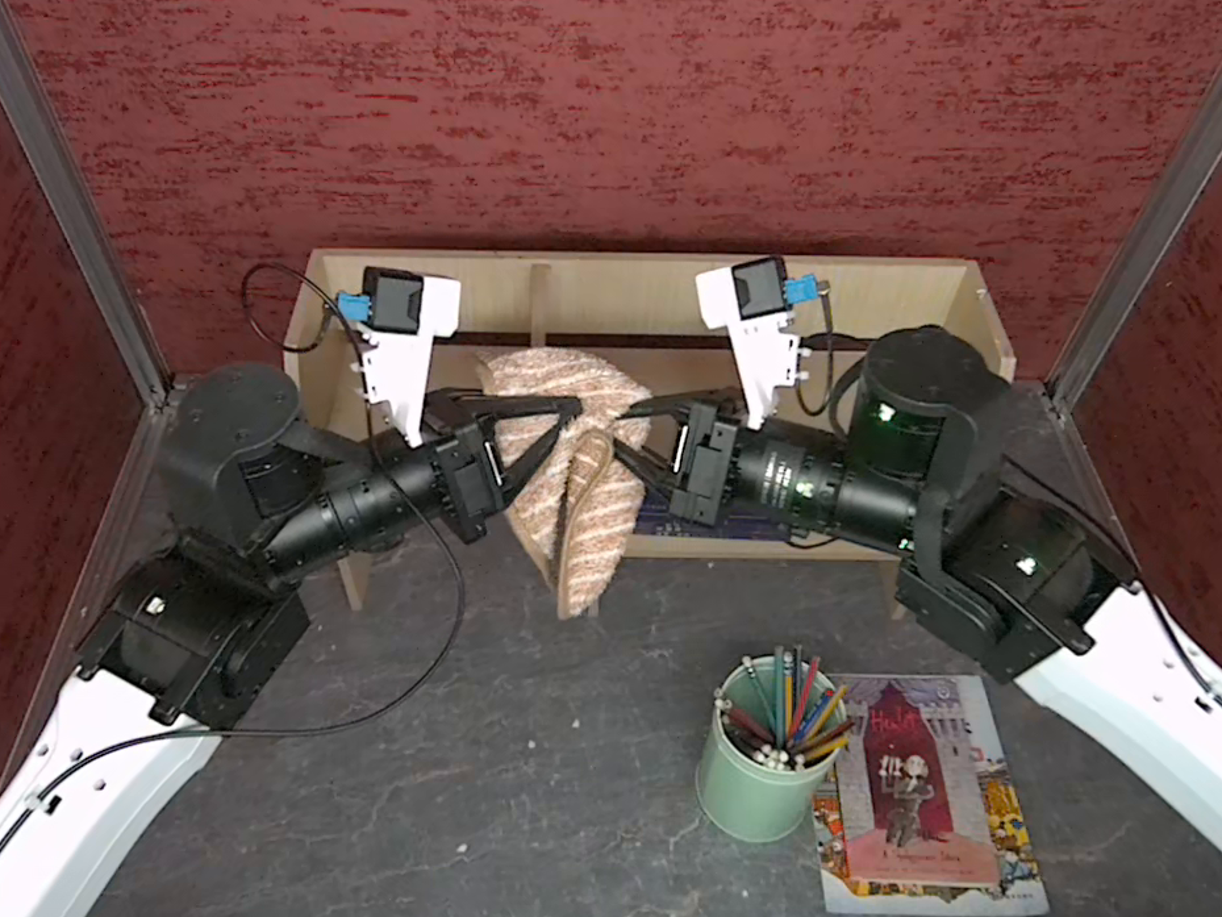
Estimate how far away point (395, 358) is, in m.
0.505
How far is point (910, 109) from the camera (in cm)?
97.5
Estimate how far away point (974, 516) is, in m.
0.501
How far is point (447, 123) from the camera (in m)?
0.986
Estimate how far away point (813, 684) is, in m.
0.813
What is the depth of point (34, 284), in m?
1.012
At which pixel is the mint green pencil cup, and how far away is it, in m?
(775, 725), 0.829 m
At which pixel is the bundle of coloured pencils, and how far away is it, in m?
(789, 725), 0.825 m
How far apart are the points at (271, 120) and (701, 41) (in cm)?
44.4
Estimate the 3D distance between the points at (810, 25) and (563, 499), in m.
0.604
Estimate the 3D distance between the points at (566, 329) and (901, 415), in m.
0.474
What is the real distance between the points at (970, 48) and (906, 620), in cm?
57.5
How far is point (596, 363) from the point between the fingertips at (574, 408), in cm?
3.0
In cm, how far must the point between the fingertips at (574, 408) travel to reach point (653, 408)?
5.0
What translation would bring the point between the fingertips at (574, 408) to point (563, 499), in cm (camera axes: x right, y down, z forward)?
-0.6, 5.4, -1.2
